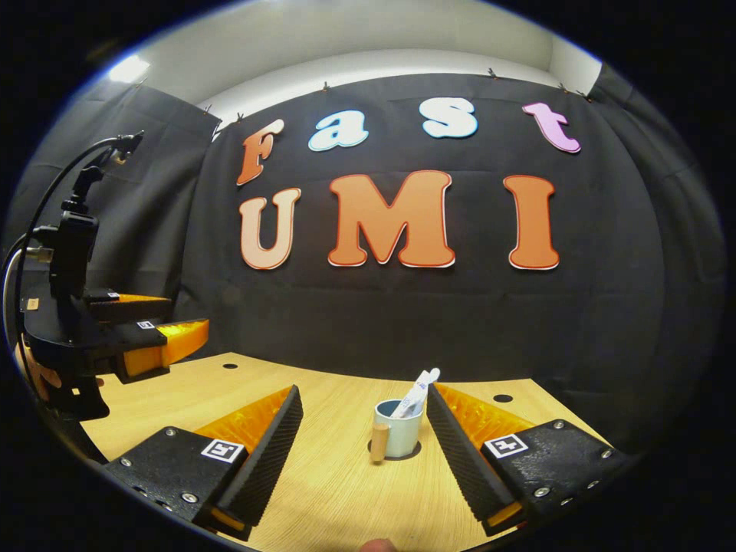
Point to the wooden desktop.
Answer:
(325,491)

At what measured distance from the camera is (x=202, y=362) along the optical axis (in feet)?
2.045

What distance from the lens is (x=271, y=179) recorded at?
31.73 inches

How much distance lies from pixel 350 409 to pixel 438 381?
286 mm

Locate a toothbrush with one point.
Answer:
(432,375)

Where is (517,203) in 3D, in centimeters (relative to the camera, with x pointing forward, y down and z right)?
(56.4, -23.1, 41.8)

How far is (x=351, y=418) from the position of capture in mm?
408

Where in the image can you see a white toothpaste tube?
[411,404]

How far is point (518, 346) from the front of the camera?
0.554 metres

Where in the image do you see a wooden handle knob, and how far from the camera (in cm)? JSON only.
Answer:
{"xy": [379, 444], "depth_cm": 27.0}

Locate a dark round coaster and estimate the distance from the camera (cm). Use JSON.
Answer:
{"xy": [415, 452], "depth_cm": 28.7}

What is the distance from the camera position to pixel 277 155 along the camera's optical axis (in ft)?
2.672

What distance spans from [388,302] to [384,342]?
0.419ft

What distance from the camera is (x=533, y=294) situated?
1.802 feet

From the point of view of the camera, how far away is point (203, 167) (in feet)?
2.772

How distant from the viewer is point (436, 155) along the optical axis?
63.8 cm

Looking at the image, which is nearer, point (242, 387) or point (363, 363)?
point (242, 387)

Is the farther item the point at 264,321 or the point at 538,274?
the point at 264,321

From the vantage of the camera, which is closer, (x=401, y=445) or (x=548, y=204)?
(x=401, y=445)

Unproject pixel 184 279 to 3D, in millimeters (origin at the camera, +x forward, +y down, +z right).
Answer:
(775, 10, -730)

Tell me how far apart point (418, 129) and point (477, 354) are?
80.1 cm

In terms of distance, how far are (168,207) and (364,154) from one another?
823 millimetres
